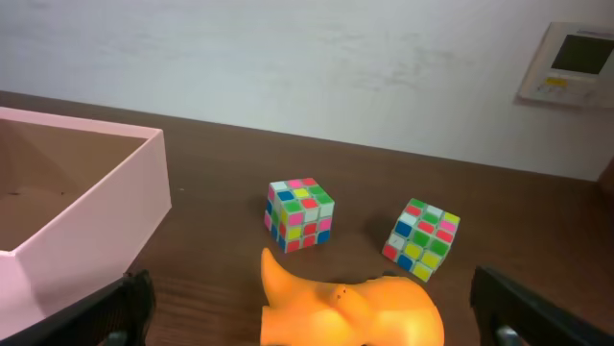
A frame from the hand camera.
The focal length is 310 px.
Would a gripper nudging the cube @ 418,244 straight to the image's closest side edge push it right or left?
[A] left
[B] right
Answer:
[B]
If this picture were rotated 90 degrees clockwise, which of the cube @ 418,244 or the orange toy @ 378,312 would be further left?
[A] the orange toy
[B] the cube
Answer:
[A]
